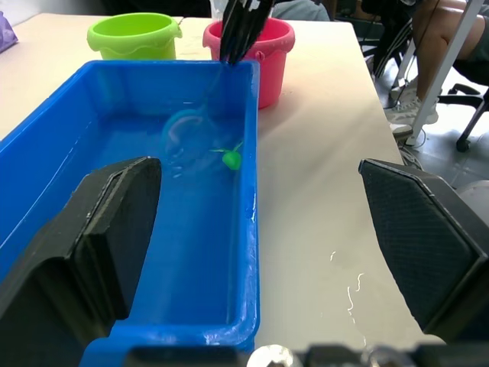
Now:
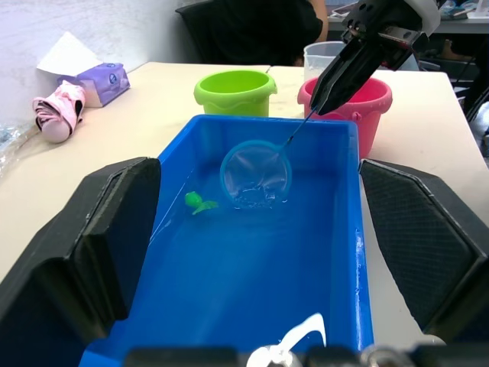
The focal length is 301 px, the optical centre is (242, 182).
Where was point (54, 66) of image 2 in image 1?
out of view
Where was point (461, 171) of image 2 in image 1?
[361, 110]
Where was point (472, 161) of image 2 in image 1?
[370, 101]
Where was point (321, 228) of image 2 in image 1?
[230, 169]
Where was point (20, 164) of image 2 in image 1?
out of view
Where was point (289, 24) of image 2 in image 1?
out of view
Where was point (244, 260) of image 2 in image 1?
hidden
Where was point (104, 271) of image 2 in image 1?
on the gripper
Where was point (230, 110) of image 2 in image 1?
[130, 56]
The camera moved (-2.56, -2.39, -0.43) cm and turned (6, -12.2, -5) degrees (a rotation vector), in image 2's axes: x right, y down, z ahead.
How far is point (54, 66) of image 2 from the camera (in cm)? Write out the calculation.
In image 1: out of view, so can't triangulate
Depth ~ 62.9 cm
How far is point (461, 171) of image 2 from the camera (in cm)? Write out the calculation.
In image 1: (361, 110)
Lens distortion: too large to triangulate
Depth ~ 35.6 cm
